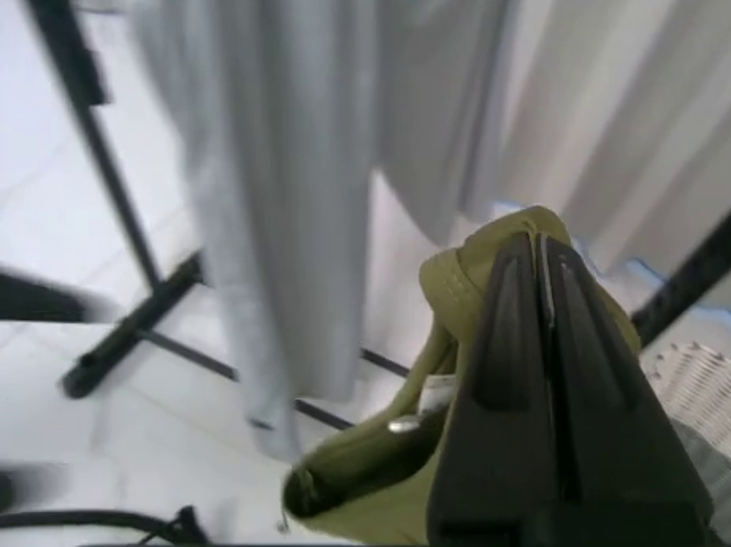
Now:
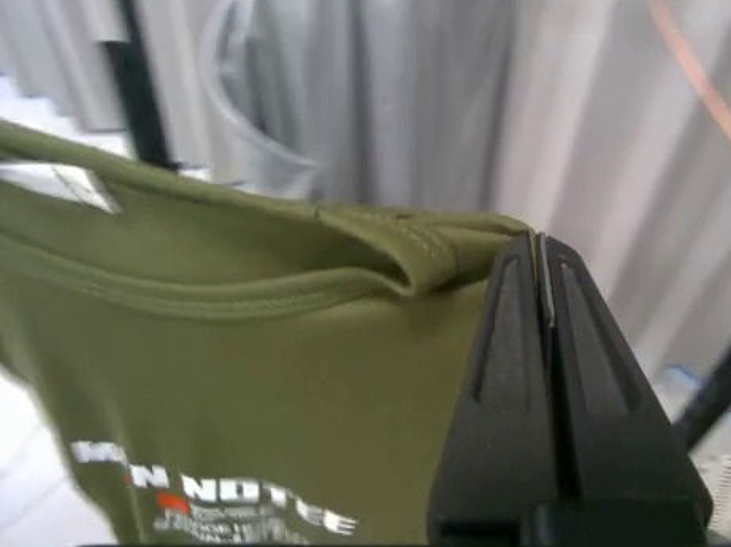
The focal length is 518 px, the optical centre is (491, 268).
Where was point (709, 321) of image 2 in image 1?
[675, 213]
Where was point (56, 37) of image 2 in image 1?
out of view
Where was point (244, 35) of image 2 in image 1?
out of view
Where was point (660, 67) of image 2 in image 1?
out of view
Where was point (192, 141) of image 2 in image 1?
out of view
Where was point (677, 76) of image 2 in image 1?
out of view
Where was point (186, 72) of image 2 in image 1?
out of view
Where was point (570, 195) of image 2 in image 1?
[544, 70]
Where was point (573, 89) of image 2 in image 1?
out of view
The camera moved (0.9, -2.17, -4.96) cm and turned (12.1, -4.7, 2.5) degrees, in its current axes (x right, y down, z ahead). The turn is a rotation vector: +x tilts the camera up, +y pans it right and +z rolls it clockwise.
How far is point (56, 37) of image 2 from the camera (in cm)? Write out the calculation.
In image 1: out of view, so can't triangulate
Depth: about 151.7 cm
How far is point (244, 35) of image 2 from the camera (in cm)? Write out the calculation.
In image 1: out of view, so can't triangulate
Depth: about 128.4 cm
